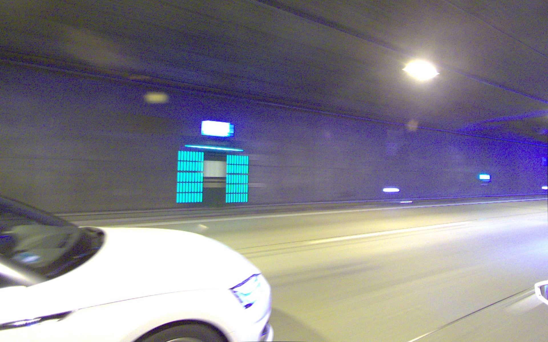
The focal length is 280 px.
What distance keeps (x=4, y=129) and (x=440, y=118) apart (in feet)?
63.3

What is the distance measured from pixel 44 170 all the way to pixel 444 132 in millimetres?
20311

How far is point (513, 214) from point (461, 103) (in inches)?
232

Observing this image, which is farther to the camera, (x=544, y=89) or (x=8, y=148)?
(x=544, y=89)

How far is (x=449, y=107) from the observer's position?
14.6m

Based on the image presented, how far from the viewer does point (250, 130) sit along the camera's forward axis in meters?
11.4

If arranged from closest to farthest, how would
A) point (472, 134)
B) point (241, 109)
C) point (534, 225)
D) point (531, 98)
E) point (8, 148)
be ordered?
point (8, 148) → point (534, 225) → point (241, 109) → point (531, 98) → point (472, 134)

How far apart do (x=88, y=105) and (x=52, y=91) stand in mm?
898

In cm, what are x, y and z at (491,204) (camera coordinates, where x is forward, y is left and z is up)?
(1396, -1071, -152)

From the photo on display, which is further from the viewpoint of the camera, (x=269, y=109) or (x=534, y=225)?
(x=269, y=109)

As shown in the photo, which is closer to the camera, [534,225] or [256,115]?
[534,225]

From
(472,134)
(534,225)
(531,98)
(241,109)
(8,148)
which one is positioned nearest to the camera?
(8,148)

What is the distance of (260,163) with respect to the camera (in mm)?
11528

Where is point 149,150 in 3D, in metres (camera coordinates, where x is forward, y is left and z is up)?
(9.46, 4.24, 0.72)

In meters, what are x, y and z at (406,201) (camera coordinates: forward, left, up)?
(14.39, -6.67, -1.39)

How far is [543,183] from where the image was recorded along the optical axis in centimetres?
2540

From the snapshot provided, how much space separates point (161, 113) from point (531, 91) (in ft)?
49.2

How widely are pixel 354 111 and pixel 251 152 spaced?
20.0ft

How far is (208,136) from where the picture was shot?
34.5ft

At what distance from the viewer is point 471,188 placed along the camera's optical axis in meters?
19.6

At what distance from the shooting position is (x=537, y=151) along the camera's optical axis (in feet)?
81.9

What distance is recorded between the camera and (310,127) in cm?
1288

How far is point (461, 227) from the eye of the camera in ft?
25.6
